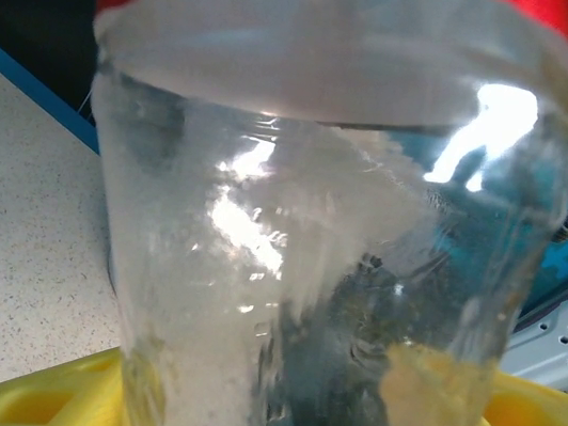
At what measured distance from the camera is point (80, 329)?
39.1 centimetres

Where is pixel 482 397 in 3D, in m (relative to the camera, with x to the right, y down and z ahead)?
(0.033, 0.031, 0.071)

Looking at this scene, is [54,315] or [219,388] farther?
[54,315]

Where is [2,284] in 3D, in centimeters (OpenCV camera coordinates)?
(-26.0, 6.6, 36.7)

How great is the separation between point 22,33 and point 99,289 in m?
0.454

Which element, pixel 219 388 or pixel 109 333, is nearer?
pixel 219 388

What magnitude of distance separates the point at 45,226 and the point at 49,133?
0.592 feet

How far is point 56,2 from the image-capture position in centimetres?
59.5

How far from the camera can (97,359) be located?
80mm

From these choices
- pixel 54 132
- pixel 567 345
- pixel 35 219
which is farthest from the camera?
pixel 54 132

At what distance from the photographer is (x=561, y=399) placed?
69 mm

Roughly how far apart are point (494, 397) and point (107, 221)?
1.700ft

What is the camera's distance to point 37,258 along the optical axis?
41.1cm

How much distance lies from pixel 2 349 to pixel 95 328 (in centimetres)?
8.7

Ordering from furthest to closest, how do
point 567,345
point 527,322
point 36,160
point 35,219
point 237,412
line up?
point 36,160, point 35,219, point 527,322, point 567,345, point 237,412

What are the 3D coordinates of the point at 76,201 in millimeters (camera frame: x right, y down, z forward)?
(-260, -15, 506)

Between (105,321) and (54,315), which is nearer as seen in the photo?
(54,315)

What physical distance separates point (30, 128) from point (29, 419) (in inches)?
22.68

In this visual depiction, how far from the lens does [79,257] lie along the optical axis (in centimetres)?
44.9

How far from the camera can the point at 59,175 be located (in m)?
0.517

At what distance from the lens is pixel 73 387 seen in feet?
0.225

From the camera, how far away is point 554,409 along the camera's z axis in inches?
2.59

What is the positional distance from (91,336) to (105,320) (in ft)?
0.082
